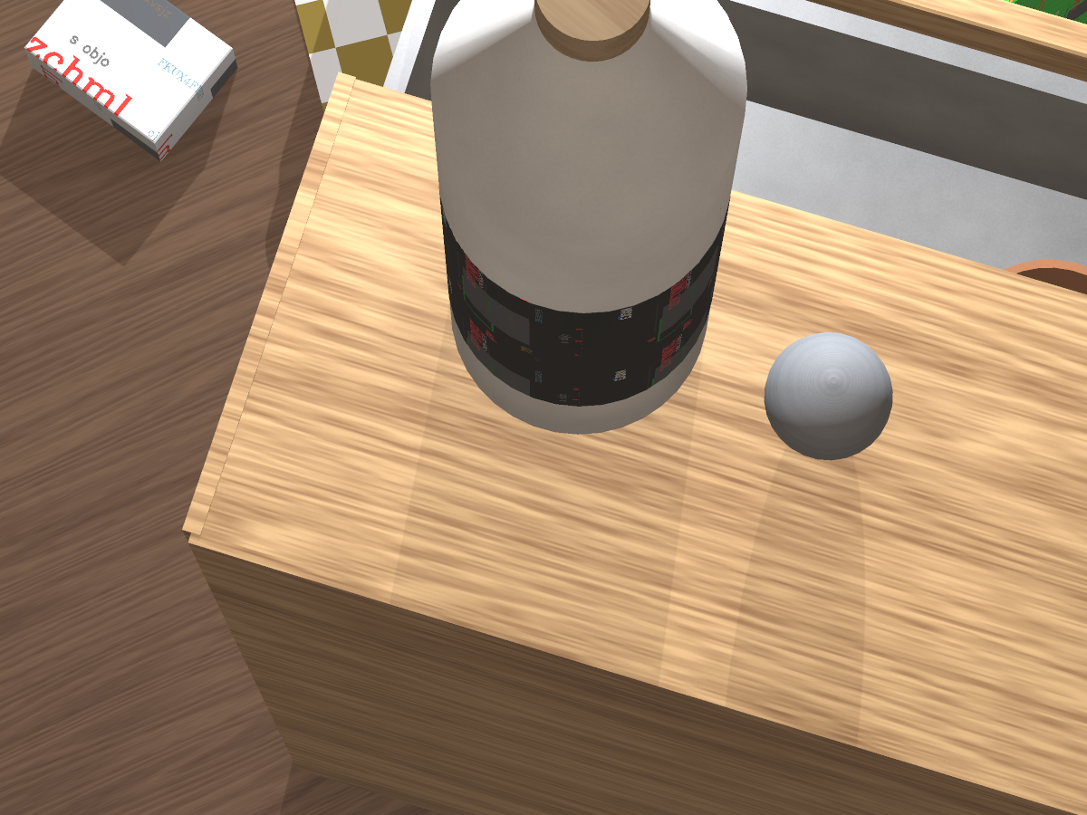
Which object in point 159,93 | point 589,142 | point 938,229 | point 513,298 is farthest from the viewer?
point 159,93

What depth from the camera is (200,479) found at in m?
1.182

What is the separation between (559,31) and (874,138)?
475mm

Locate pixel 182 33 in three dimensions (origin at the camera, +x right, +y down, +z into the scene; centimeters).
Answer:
(-18.2, -18.9, 176.7)

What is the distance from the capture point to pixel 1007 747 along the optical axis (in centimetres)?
116.1

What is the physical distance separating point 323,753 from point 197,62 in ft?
1.219

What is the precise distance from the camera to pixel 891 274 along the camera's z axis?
47.25 inches

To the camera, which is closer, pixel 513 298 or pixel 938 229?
pixel 513 298

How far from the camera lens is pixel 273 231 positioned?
1775 mm

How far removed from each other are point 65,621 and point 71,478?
0.072m

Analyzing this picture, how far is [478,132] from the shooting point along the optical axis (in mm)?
951

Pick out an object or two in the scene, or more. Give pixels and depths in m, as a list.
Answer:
- ball (828,396): 1.146 m

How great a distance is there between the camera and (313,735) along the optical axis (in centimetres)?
156.7

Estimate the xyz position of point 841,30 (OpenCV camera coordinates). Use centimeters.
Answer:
(10.7, -13.5, 125.5)

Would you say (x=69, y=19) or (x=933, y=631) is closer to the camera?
(x=933, y=631)

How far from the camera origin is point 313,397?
119.0cm

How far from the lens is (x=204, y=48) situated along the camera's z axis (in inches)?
69.51

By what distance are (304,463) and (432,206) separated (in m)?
0.100
